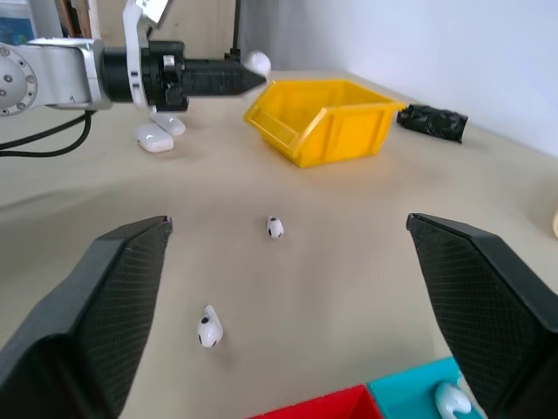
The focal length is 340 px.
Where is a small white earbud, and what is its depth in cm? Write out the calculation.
Pixel: (210, 329)
Endpoints: (210, 305), (210, 346)
Size in pixels = 346 - 305 = 41 px
Real size ~ 2.8 cm
Depth = focal length * real size / size in pixels = 340 * 2.8 / 41 = 23.2 cm
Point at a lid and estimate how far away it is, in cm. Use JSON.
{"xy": [494, 309], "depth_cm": 6.5}
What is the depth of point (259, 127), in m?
0.489
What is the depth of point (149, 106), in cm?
32.2
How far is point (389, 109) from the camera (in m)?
0.488
